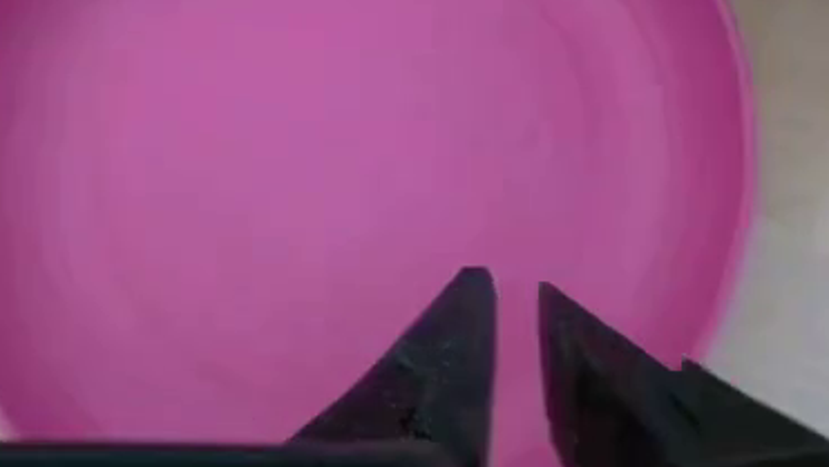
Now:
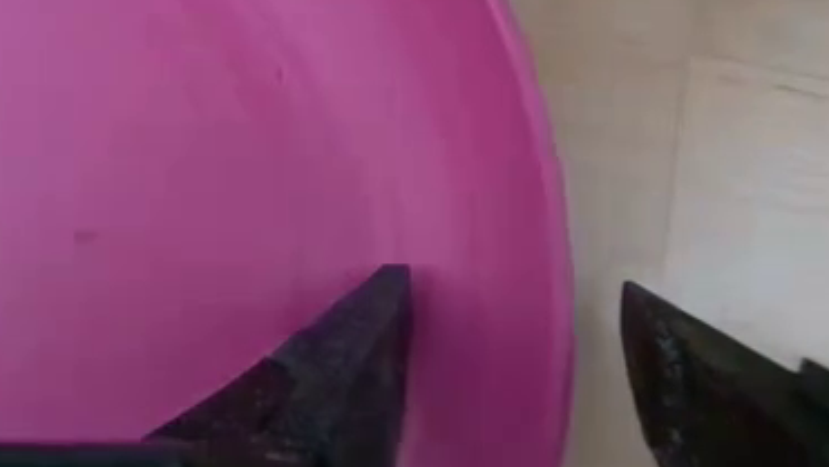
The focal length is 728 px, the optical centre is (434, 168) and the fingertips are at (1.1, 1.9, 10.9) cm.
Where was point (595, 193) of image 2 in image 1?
[783, 162]
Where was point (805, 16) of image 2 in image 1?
out of view
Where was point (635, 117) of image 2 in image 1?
[812, 117]
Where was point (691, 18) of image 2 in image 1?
out of view
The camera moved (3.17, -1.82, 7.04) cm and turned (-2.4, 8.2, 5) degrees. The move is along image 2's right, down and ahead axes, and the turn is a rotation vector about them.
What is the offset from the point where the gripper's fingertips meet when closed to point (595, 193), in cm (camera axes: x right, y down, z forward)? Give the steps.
In image 1: (783, 162)
Lens distortion: small
With the camera's turn undone = (783, 162) rotated by (2.4, -8.2, -5) degrees = (660, 108)
Parallax in y = 108 - 193 = -85 px
Pixels from centre = 108 - 168 = -60 px
Depth = (focal length · move down - pixels from centre · move ahead) / parallax = (728 · (-1.82) - (-60) · 7.04) / (-85) = (-1324.96 - (-422.4)) / (-85) = -902.56 / (-85) = 10.6 cm
Right of the camera = (x - centre x) · depth / focal length = (595 - 434) · 10.6 / 728 = 2.3 cm
Down from the camera = (y - centre y) · depth / focal length = (193 - 168) · 10.6 / 728 = 0.4 cm
Offset = (right, down, depth) - fingertips = (2.3, 0.4, 10.6) - (1.1, 1.9, 10.9) = (1.2, -1.5, -0.3) cm
Would closing now pinch that exact spot? maybe
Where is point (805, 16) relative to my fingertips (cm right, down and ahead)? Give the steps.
In image 1: out of view, so can't triangulate
Estimated depth ≈ 11.3 cm
Right of the camera = (x - centre x) · depth / focal length = (805 - 434) · 11.3 / 728 = 5.8 cm
Down from the camera = (y - centre y) · depth / focal length = (16 - 168) · 11.3 / 728 = -2.4 cm
Offset = (right, down, depth) - fingertips = (5.8, -2.4, 11.3) - (1.1, 1.9, 10.9) = (4.7, -4.3, 0.4) cm
Would closing now pinch that exact spot? no
